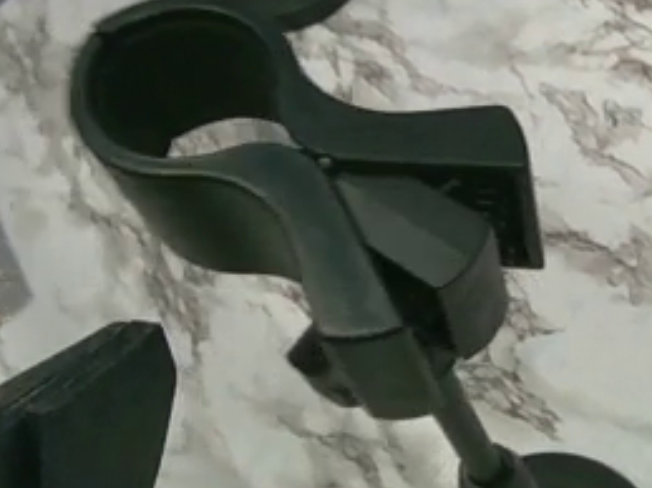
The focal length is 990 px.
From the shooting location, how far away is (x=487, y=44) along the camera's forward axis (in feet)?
2.018

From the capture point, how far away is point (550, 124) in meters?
0.567

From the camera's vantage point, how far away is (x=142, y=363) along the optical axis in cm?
14.1

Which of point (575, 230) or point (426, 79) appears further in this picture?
point (426, 79)

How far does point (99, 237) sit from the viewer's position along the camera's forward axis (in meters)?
0.633

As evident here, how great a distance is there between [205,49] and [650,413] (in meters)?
0.333

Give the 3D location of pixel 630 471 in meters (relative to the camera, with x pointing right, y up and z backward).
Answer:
(0.142, -0.107, -0.450)

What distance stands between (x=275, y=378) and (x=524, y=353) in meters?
0.135

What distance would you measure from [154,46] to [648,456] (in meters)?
0.335

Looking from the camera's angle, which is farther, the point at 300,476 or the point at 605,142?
the point at 605,142

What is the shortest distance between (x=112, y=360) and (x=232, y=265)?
0.271 feet

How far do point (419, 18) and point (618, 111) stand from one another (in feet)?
0.514

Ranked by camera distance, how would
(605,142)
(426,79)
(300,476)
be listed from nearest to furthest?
(300,476)
(605,142)
(426,79)

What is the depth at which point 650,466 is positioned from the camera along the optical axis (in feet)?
1.472

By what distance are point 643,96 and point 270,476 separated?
0.296 m

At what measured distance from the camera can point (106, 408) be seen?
0.128m

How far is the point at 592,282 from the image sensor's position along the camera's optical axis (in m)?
0.506

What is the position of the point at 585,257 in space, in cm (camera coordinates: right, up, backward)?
(13.8, -0.8, -51.5)

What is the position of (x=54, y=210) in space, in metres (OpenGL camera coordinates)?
(-0.168, 0.022, -0.657)

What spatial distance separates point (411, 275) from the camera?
169 millimetres

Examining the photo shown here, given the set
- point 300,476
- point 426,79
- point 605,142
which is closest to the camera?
point 300,476

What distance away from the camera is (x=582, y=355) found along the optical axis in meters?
0.487
